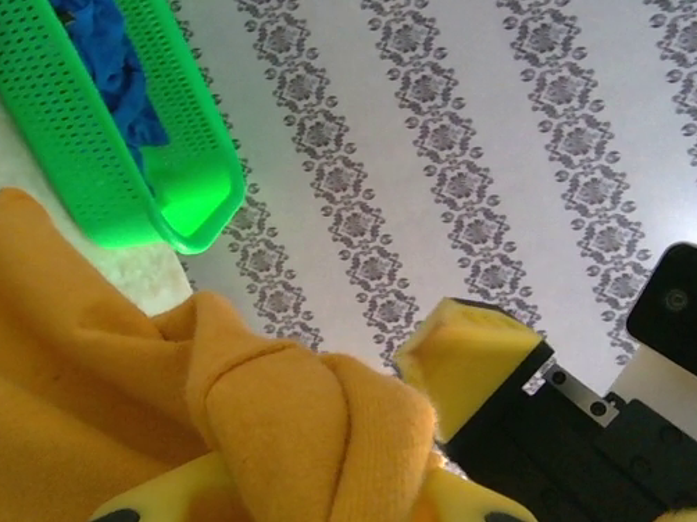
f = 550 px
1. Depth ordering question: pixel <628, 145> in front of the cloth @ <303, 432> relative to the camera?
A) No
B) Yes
A)
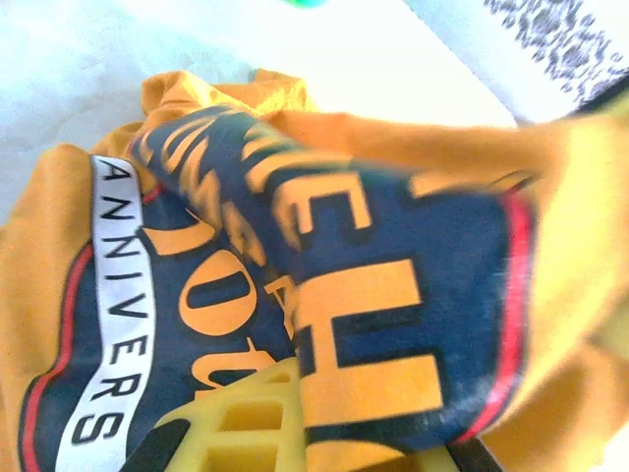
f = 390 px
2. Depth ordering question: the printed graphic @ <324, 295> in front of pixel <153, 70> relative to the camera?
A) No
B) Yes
B)
